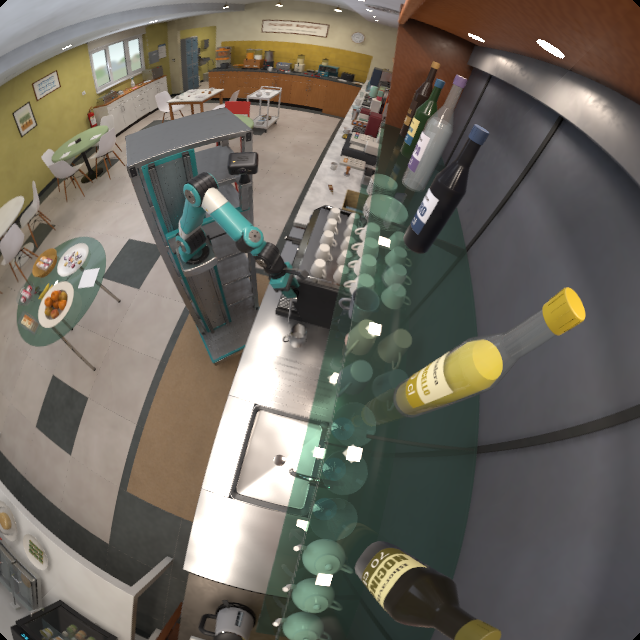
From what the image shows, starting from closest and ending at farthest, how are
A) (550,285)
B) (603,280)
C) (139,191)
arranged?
1. (603,280)
2. (550,285)
3. (139,191)

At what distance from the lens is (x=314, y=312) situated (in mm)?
1191

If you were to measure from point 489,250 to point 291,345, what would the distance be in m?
0.95

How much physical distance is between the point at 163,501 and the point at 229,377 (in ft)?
3.89

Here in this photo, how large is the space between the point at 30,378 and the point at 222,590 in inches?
110.60

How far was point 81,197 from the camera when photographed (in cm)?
278.5

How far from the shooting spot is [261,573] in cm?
75.5

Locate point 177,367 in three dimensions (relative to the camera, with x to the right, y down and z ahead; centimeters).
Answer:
(-119.0, 39.7, 201.5)

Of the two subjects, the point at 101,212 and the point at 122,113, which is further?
the point at 122,113

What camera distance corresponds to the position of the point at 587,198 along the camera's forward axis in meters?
0.23

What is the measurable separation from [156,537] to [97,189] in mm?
4668

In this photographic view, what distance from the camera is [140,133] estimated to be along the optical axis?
83.7 centimetres

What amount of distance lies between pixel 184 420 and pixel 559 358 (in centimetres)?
222.2

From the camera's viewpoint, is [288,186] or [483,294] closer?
[483,294]

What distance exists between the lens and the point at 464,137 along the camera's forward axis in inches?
27.67

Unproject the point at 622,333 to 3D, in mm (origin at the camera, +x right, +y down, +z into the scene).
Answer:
(350, 16, 168)

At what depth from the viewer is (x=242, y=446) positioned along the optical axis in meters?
1.02

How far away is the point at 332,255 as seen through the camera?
1123 mm

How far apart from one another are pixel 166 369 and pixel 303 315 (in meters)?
1.49

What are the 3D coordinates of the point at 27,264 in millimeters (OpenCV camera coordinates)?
(-4127, -783, 2116)

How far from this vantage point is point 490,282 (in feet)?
1.62

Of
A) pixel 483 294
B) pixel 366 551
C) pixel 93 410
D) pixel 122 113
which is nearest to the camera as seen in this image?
pixel 366 551
